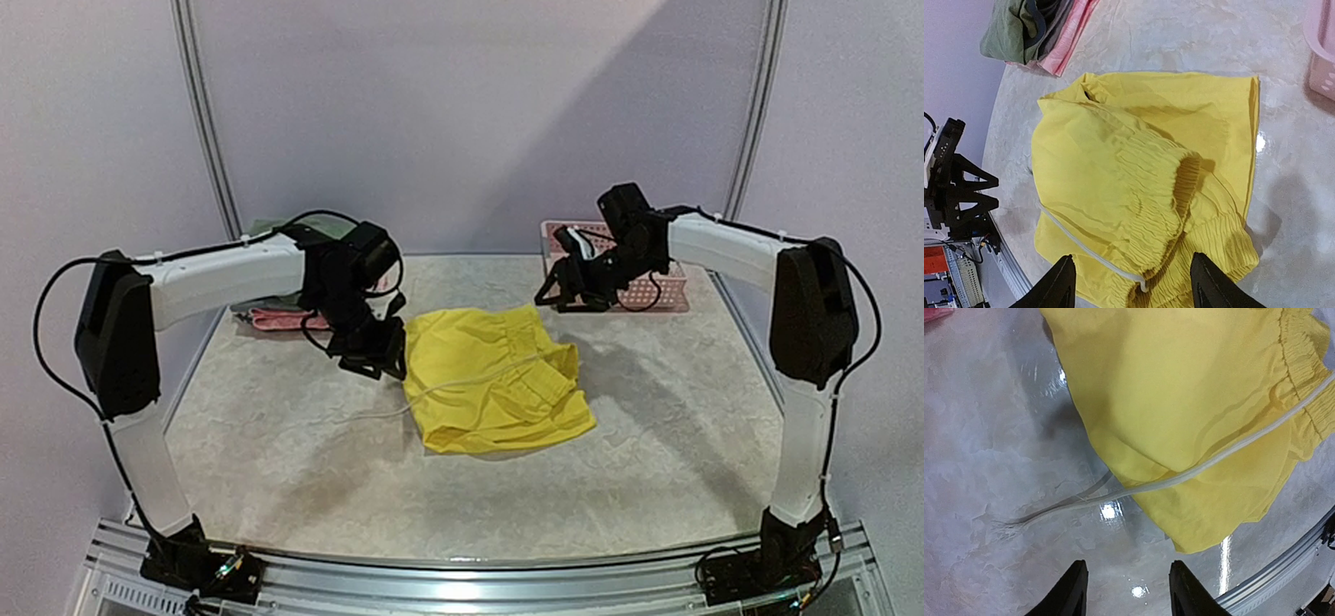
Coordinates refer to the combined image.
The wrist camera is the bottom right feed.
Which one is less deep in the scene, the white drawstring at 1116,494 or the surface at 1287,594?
The white drawstring at 1116,494
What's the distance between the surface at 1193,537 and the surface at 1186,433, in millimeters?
86 mm
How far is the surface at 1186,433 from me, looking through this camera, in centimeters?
13.8 cm
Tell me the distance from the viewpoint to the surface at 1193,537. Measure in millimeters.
164 mm
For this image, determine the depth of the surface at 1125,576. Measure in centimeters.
21.5 cm
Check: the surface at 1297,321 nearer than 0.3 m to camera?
Yes
